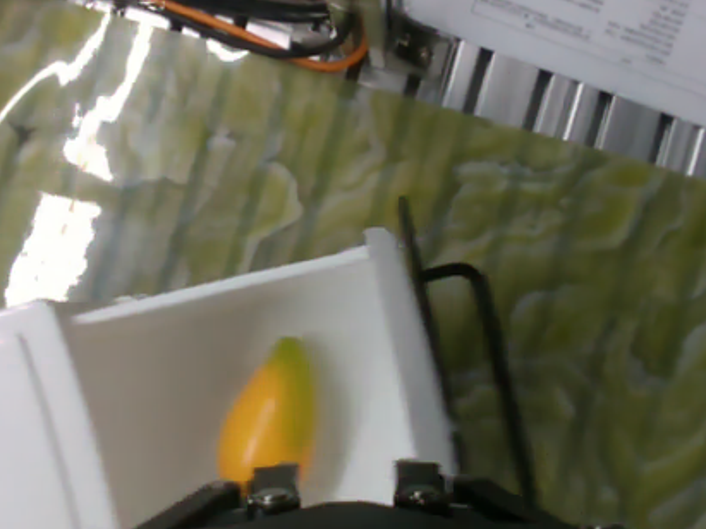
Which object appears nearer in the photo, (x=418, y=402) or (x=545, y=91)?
(x=418, y=402)

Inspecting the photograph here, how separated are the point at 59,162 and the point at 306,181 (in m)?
0.162

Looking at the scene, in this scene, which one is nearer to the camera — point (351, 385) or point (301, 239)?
point (351, 385)

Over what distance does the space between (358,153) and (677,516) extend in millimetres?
299

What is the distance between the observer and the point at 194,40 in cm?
50.6

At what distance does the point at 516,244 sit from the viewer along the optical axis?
1.600ft

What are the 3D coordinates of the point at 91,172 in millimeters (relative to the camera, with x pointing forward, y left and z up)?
(508, 170, 60)

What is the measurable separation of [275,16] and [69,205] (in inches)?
7.13

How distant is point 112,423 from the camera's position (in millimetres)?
312

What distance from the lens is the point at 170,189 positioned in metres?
0.504

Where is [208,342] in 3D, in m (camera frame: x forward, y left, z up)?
(0.389, 0.072, -0.039)

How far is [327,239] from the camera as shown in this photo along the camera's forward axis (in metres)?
0.496

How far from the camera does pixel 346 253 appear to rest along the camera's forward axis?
310mm

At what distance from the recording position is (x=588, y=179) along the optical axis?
0.486 m

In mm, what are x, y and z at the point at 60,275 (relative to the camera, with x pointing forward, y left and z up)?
(507, 189, -7)

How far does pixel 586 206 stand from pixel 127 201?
29.3cm

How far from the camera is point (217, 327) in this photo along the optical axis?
1.279 feet

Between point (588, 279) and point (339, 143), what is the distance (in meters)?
0.179

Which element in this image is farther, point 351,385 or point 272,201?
point 272,201

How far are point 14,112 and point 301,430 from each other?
0.974 ft

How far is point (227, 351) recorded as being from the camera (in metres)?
0.392

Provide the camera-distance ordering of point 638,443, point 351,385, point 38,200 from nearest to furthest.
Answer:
1. point 351,385
2. point 638,443
3. point 38,200

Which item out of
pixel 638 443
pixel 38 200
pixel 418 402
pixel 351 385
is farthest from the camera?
pixel 38 200
